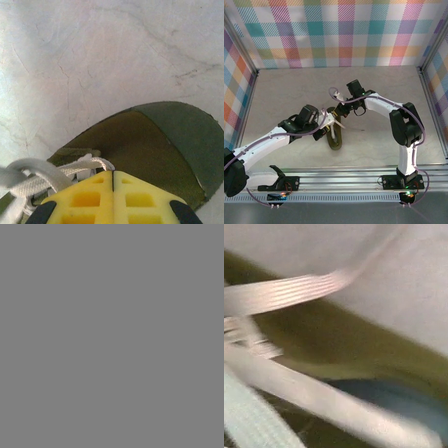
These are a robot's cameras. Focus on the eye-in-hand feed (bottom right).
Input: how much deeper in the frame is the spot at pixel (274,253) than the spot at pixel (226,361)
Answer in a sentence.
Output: In this image, the spot at pixel (274,253) is behind the spot at pixel (226,361) by roughly 10 cm.
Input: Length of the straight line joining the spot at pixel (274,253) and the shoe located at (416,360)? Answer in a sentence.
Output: A straight line from the spot at pixel (274,253) to the shoe located at (416,360) would be 12 cm long.
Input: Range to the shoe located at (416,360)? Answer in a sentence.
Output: The shoe located at (416,360) sits 18 cm from the camera.
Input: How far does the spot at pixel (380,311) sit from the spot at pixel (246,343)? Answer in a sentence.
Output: The vector from the spot at pixel (246,343) to the spot at pixel (380,311) has a length of 10 cm.
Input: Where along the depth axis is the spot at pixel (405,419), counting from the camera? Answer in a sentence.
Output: Measured from the camera, the spot at pixel (405,419) is 17 cm away.
